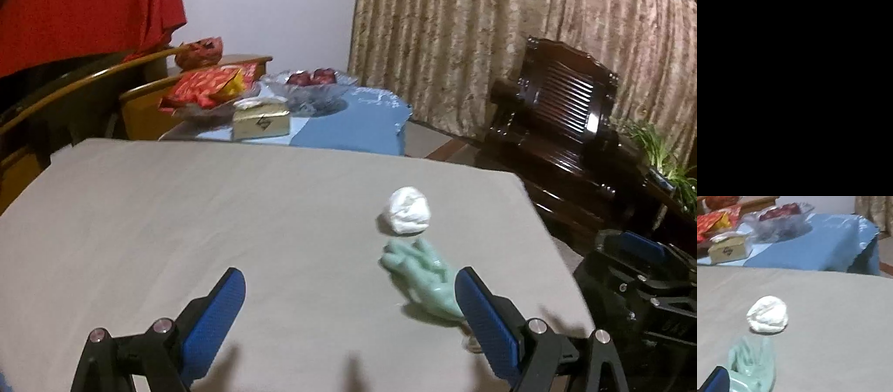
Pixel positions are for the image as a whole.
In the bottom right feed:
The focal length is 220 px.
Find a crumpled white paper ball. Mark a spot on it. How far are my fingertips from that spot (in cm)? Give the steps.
Where the fingertips would meet: pixel (819, 365), depth ≈ 12.9 cm
Crumpled white paper ball: pixel (767, 314), depth ≈ 32.3 cm
Forward = object depth - fingertip depth = 32.3 - 12.9 = 19.4 cm
Right of the fingertips ≈ -7.5 cm
Down from the fingertips ≈ -2.1 cm
Distance = sqrt(forward^2 + right^2 + down^2) = sqrt(19.4^2 + (-7.5)^2 + (-2.1)^2) = 20.9 cm
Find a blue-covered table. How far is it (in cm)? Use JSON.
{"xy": [813, 247], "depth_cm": 63.2}
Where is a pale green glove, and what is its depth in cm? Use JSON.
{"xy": [752, 369], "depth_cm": 25.2}
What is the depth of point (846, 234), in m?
0.728
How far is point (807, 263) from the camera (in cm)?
53.7
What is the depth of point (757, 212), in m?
0.774
